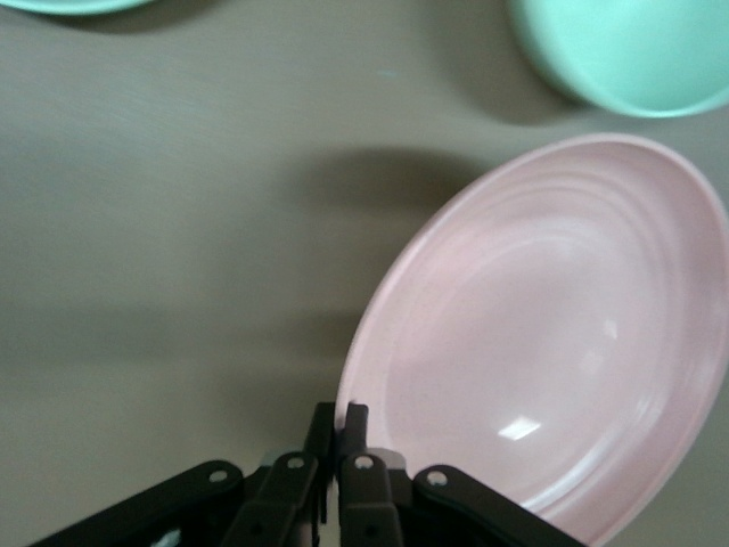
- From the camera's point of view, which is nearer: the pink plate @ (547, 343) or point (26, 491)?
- the pink plate @ (547, 343)
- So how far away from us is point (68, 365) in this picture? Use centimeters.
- 24.0 centimetres
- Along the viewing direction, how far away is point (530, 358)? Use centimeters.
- 19.3 centimetres
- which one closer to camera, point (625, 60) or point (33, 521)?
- point (625, 60)
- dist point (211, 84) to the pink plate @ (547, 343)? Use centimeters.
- 19.7 centimetres
